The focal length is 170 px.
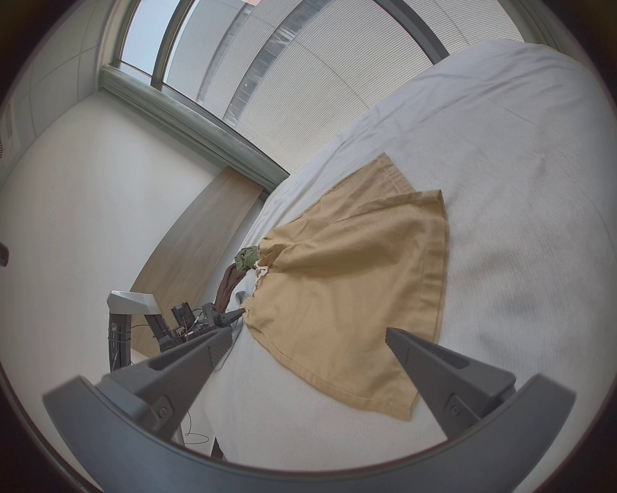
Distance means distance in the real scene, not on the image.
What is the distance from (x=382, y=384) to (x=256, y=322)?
30.6 centimetres

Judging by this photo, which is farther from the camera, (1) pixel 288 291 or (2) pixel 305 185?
(2) pixel 305 185

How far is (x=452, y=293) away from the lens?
0.390 ft

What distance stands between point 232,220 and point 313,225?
99.6cm

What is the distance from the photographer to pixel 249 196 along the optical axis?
1326mm

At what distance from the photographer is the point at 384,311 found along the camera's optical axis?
0.156 meters

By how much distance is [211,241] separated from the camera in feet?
3.392

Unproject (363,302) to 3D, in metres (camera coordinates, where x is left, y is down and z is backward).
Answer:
(-0.067, 0.066, -0.190)

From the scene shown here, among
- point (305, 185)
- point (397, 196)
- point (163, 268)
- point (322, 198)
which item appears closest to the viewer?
point (397, 196)

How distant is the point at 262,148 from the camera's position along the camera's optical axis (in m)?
1.228

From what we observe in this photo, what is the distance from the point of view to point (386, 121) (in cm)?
42.7

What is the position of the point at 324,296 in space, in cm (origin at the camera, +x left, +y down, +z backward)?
(-2.4, 7.7, -25.4)

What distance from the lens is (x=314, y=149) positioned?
1144mm

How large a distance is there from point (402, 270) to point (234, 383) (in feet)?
1.371

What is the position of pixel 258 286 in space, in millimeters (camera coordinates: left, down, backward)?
(132, 102, -422)

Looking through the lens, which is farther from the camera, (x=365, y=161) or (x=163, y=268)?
(x=163, y=268)

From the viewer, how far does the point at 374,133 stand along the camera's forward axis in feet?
1.483

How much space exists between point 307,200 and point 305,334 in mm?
439

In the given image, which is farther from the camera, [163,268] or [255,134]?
[255,134]

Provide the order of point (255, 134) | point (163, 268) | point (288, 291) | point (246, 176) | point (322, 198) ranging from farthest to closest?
1. point (246, 176)
2. point (255, 134)
3. point (163, 268)
4. point (322, 198)
5. point (288, 291)

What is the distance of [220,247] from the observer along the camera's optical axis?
3.472 ft

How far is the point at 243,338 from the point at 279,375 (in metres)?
0.208

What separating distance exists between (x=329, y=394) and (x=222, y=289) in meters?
0.584
